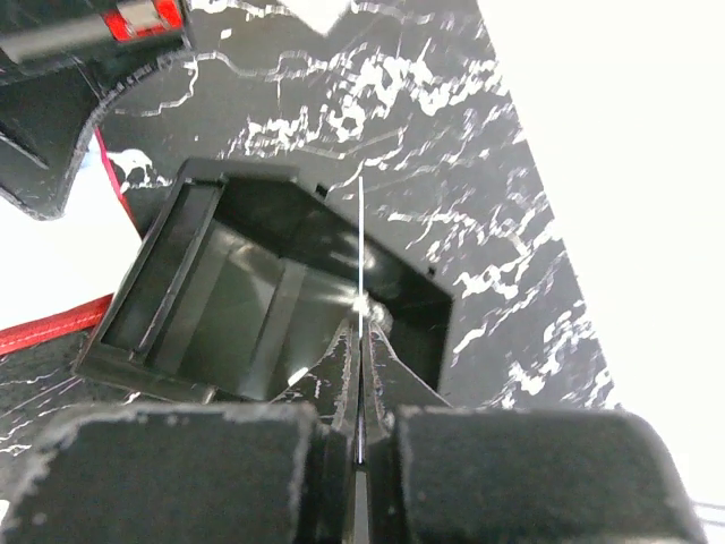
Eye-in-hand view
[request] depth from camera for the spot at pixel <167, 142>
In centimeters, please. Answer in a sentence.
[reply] The depth of the spot at pixel <167, 142> is 25.9 centimeters.
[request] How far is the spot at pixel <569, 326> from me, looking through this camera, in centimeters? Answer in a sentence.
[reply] Seen from the camera, the spot at pixel <569, 326> lies at a depth of 57.2 centimeters.
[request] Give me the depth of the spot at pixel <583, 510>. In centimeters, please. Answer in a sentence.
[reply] From the lens, the spot at pixel <583, 510> is about 3.0 centimeters away.
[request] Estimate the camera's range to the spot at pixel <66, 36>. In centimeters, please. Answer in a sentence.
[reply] The spot at pixel <66, 36> sits 12.3 centimeters from the camera.
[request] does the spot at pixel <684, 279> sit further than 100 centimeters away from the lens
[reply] no
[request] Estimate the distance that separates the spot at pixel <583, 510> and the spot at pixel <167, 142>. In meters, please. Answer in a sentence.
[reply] Measured in 3D, the distance from the spot at pixel <583, 510> to the spot at pixel <167, 142> is 0.281 meters.
